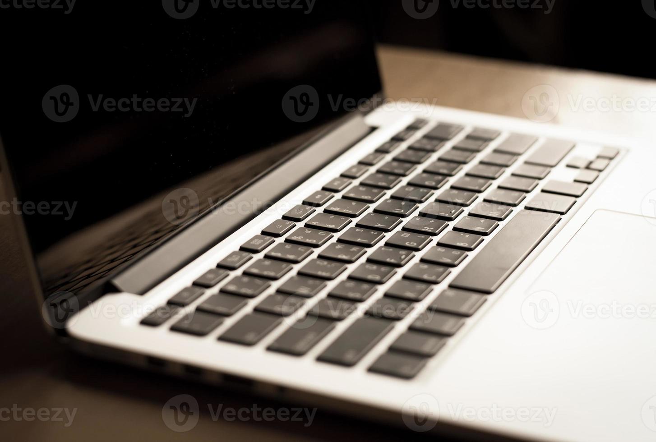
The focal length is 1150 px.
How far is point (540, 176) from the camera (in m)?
0.589
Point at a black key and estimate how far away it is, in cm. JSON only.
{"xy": [505, 252], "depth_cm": 51.8}
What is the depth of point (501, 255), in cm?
51.6
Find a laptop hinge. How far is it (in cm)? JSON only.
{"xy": [235, 222], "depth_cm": 55.7}
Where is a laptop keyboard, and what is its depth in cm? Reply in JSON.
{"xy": [390, 254], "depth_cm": 51.6}
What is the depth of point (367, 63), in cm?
69.3
